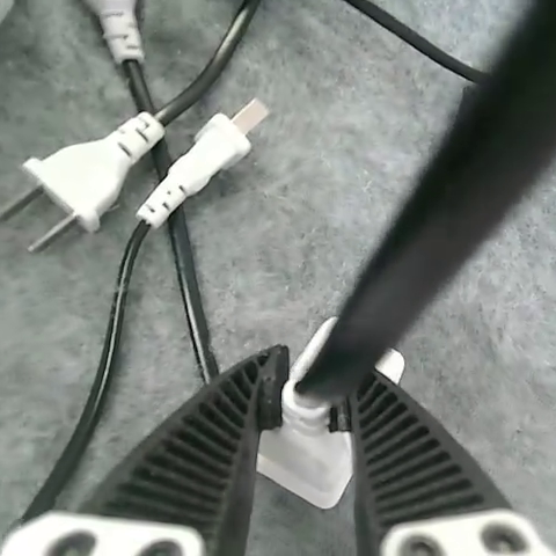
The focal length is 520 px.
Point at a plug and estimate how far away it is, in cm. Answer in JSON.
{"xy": [82, 176], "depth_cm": 14.4}
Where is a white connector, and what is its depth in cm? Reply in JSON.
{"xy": [221, 145], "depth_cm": 15.6}
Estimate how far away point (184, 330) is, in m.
0.16
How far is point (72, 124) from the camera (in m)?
0.16
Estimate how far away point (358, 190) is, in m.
0.19
